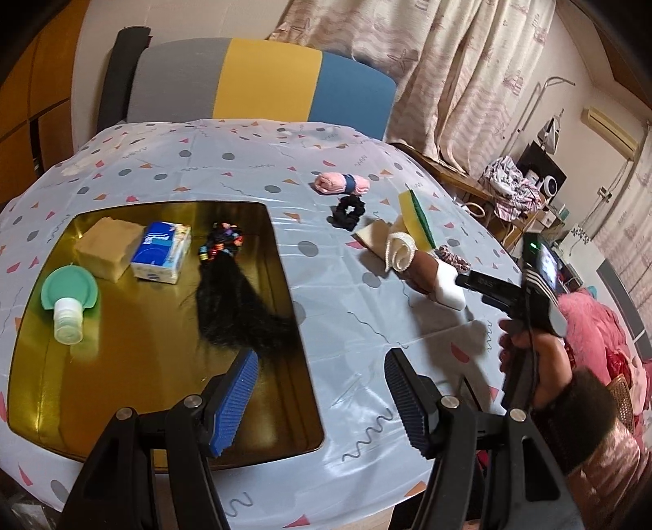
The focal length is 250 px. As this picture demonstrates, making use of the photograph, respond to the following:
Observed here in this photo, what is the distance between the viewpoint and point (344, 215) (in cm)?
41.9

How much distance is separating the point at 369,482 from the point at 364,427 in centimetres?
5.4

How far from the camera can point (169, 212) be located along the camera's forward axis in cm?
25.9

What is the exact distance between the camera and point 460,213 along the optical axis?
68.3 cm

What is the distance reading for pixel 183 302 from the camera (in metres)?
0.230

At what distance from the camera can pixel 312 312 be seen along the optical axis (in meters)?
0.274

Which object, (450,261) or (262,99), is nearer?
(450,261)

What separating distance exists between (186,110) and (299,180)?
2.169ft

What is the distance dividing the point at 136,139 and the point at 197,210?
473 millimetres

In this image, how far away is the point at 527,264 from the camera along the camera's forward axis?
0.216 m

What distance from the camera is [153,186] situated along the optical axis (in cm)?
34.4

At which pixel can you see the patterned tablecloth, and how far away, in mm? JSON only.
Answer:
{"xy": [245, 171], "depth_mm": 461}

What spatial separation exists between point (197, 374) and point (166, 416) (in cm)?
14.3

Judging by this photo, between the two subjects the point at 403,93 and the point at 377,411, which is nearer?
the point at 377,411

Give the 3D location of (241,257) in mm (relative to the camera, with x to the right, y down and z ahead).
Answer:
(-96, -33, 293)

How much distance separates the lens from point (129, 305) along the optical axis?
204 mm

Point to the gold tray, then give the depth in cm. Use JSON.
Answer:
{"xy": [122, 391], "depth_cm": 15.3}

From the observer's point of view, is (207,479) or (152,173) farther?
(152,173)

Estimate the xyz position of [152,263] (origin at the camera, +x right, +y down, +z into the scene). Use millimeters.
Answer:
(-169, -21, 211)
